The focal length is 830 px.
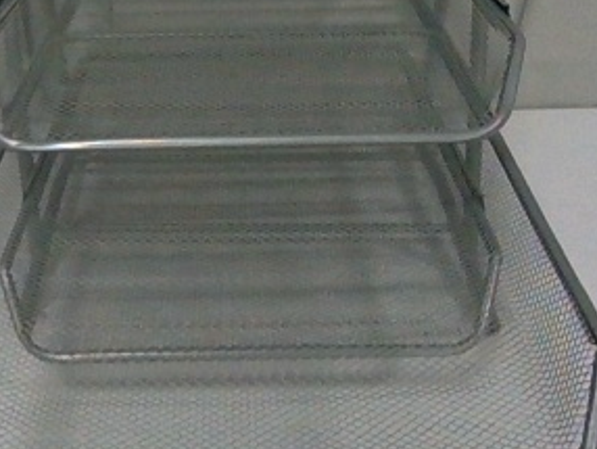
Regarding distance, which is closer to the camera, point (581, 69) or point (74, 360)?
point (74, 360)

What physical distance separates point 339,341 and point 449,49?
0.185 m

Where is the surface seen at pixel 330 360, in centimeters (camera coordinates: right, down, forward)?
(1.7, 7.6, 47.8)

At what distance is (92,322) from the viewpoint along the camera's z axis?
49.1cm

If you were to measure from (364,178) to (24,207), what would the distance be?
0.907ft

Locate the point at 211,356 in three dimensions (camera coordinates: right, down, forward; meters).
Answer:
(-0.049, 0.074, 0.469)

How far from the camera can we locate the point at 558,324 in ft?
1.074

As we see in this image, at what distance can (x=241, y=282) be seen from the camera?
52.7 centimetres

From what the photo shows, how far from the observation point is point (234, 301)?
0.511m

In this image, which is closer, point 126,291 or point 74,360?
point 74,360

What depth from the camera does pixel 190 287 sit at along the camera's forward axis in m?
0.521

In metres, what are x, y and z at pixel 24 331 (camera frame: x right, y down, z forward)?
(-0.147, 0.057, 0.435)

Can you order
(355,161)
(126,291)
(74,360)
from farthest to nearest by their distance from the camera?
(355,161) → (126,291) → (74,360)

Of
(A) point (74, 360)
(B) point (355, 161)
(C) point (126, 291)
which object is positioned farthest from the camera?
(B) point (355, 161)

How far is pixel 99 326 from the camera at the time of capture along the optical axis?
0.488 m

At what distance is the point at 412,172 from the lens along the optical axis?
641mm

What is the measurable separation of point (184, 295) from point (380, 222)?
15.4 centimetres

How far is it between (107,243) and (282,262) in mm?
119

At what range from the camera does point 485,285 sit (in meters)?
0.435

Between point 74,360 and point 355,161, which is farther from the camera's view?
point 355,161

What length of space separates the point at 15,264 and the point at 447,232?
26.3 cm

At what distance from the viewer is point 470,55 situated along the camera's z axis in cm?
45.6

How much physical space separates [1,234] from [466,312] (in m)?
0.278
